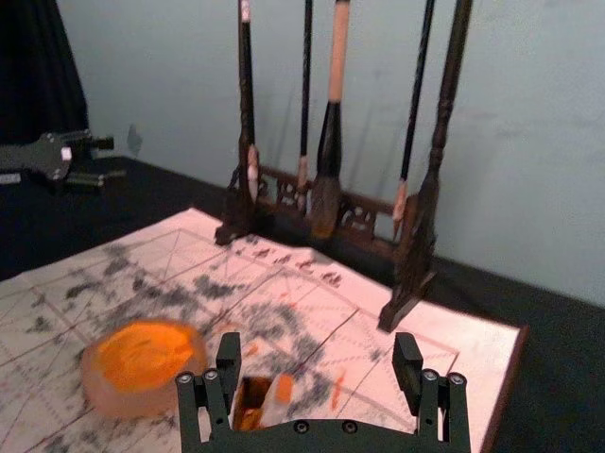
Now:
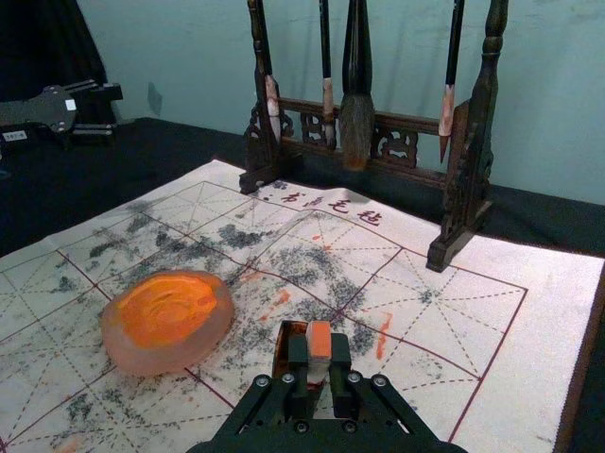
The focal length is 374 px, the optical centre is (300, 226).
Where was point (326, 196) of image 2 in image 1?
[294, 255]
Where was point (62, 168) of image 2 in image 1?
[37, 202]
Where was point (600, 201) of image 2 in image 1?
[521, 278]
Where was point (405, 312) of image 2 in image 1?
[357, 368]
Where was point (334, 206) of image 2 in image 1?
[301, 265]
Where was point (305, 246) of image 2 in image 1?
[274, 302]
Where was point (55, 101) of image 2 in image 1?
[51, 149]
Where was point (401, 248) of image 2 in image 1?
[357, 309]
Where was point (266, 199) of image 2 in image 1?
[238, 252]
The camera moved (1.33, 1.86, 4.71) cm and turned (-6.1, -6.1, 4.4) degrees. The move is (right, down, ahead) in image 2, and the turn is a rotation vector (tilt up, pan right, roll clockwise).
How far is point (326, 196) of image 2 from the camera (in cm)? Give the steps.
Same point in image 1: (294, 255)
Lens distortion: small
Corrected for the turn = (294, 255) rotated by (6.1, 6.1, -4.4) degrees = (335, 214)
Shift in y = 214 - 196 = 18 px
Pixels from centre = 214 - 226 = -12 px
Depth = (focal length · move down - pixels from centre · move ahead) / shift = (374 · 1.86 - (-12) · 4.71) / 18 = (695.64 - (-56.52)) / 18 = 752.16 / 18 = 41.8 cm
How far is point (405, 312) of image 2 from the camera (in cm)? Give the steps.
Same point in image 1: (357, 368)
Lens distortion: small
Corrected for the turn = (357, 368) rotated by (6.1, 6.1, -4.4) degrees = (405, 321)
Shift in y = 321 - 312 = 9 px, too small to triangulate
Depth ≈ 26.5 cm
